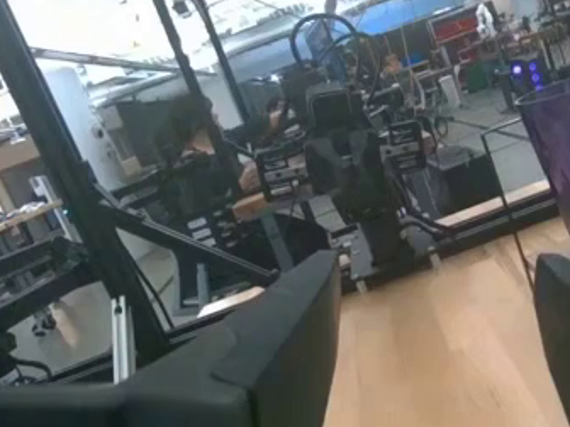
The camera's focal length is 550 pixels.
Prompt: Point (x=391, y=43) and point (x=465, y=166): which of them is farther from the lens? Reply in plain English.
Response: Probably point (x=391, y=43).

Prompt: Estimate the camera's range to point (x=209, y=66). Reply in plain English.
Response: About 12.2 feet.

Prompt: How far into the scene is point (x=486, y=260), counting from the camera? Reply in plain English.
Response: Approximately 2.2 feet.

Prompt: State how much farther from the camera point (x=160, y=187) is than point (x=272, y=361). Reply in plain English.
Response: 7.1 feet farther.

Prompt: Measure the straight-line distance from point (x=194, y=407) to point (x=391, y=43). Reply in plain English.
Response: Straight line: 15.5 feet.

Prompt: Work out how far point (x=194, y=407) is from the camera's viewpoint. Reply in plain English.
Response: Looks like 0.2 feet.

